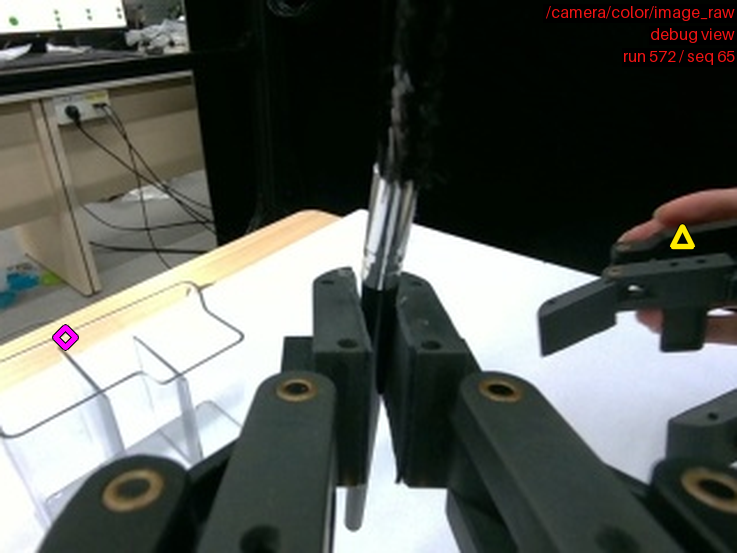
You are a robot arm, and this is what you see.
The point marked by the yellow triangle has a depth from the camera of 24.4 cm.
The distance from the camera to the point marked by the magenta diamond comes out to 26.0 cm.
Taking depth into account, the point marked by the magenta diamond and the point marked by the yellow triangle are 31.6 cm apart.
